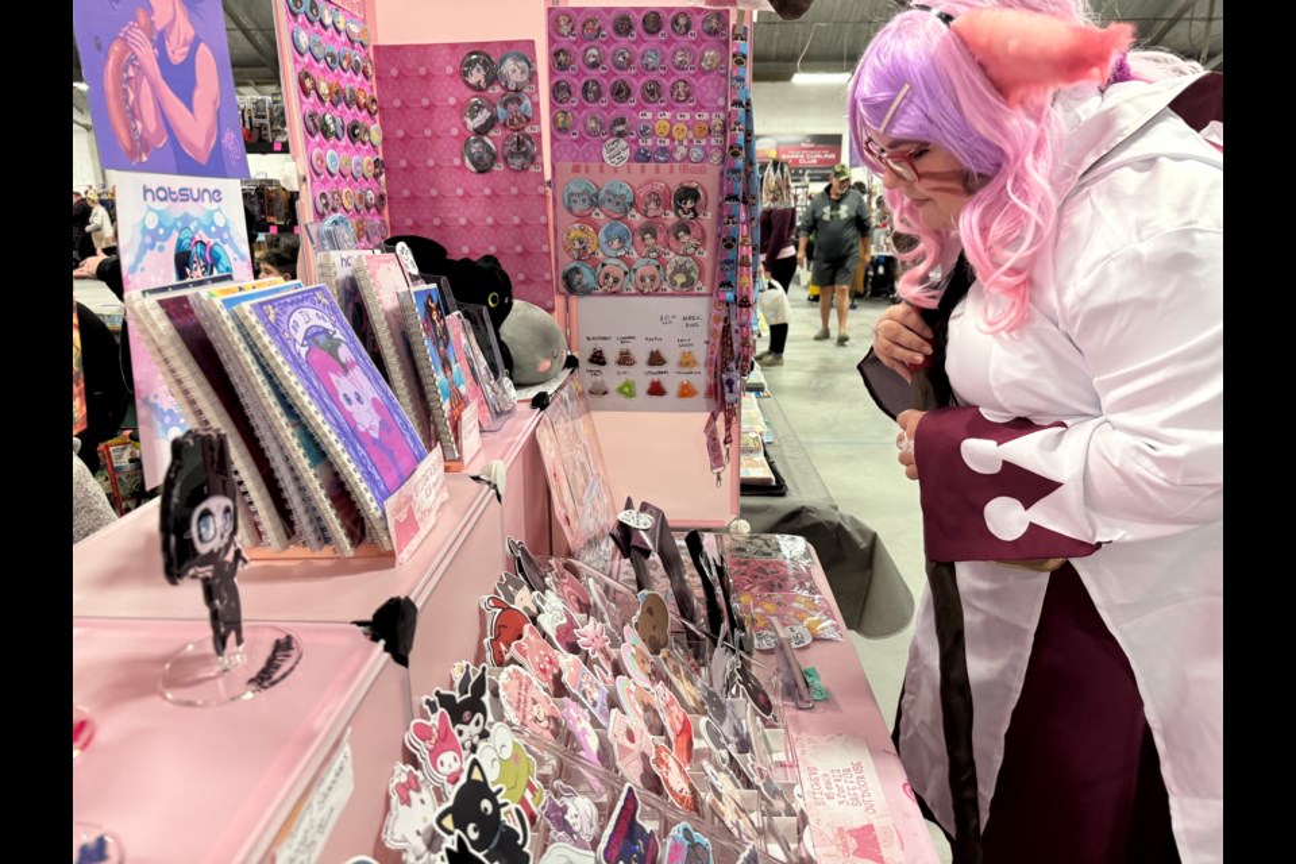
Operator: Tell me if the stack of notebooks near (311, 393) is wider than 9 cm.
Options: Yes | No
Robot: Yes
Operator: Estimate the camera's range to the stack of notebooks near (311, 393).
Options: 33.2 cm | 64.4 cm
Robot: 64.4 cm
Operator: Estimate the actual length of the spiral notebook near (284, 428).
Options: 10.7 cm | 20.2 cm
Robot: 20.2 cm
